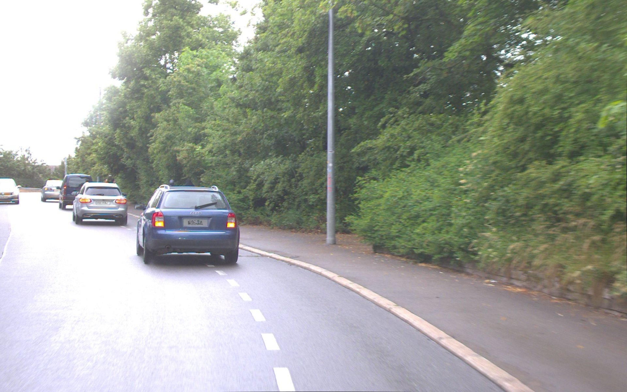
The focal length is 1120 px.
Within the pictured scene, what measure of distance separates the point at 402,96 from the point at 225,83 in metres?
19.9

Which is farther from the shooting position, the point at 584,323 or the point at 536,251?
the point at 536,251

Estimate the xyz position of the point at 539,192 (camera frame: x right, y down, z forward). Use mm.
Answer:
(2873, 12, 14117)

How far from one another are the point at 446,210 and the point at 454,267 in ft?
3.11

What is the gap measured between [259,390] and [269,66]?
1025 inches

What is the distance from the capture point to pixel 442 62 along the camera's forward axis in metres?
26.4

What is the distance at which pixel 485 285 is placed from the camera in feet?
51.5

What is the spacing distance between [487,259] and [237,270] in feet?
15.0

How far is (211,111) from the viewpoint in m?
44.6

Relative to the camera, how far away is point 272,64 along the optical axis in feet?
109

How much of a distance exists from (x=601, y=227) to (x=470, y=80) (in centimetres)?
1331

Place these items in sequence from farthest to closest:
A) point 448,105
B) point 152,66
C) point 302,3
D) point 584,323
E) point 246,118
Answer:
1. point 152,66
2. point 246,118
3. point 302,3
4. point 448,105
5. point 584,323

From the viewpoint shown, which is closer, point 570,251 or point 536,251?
point 570,251

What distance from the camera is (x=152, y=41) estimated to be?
52.8 metres

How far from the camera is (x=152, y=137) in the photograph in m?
55.5

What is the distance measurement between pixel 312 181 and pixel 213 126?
8.31m

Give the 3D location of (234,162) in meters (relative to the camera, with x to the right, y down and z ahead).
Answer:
(-2.81, -1.07, 40.87)

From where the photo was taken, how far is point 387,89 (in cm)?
2756

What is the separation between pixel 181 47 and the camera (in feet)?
177

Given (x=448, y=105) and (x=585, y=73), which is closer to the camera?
(x=585, y=73)

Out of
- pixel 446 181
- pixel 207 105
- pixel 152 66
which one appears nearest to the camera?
pixel 446 181

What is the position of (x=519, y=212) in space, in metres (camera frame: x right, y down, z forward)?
(2.87, 0.29, 15.44)

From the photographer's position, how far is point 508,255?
50.9 feet
